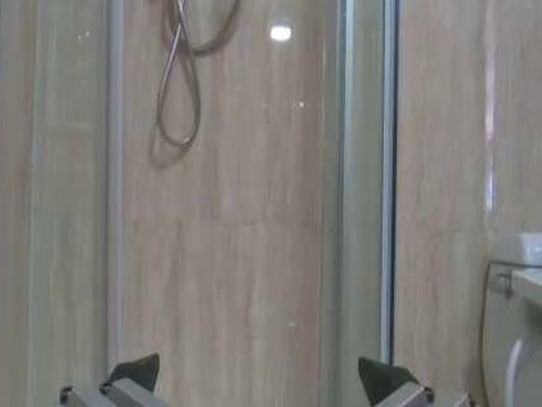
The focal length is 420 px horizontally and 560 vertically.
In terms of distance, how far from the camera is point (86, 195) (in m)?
0.349

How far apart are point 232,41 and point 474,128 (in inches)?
26.55

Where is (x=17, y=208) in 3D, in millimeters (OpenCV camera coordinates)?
(-205, 3, 326)

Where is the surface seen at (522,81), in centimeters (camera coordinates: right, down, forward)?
(67.6, -24.5, 120.7)

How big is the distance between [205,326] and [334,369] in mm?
342

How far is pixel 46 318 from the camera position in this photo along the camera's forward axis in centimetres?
32.9

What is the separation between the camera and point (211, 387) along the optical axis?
1074 mm

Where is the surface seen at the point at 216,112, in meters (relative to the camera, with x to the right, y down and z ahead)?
(-0.145, -0.179, 1.123)

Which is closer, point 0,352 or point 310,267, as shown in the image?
point 0,352

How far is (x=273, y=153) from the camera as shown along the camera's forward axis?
1.130 meters

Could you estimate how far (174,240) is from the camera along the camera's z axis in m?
1.091

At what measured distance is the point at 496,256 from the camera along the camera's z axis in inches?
44.29

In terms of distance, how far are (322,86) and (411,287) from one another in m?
0.467

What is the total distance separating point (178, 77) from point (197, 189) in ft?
0.753

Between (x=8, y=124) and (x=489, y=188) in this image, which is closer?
(x=8, y=124)

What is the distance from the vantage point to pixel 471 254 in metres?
1.170

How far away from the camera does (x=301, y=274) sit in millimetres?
1111

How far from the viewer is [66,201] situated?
13.45 inches

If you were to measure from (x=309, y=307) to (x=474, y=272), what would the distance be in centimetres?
45.2

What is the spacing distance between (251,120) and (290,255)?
0.287m

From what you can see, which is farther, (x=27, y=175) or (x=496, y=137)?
(x=496, y=137)
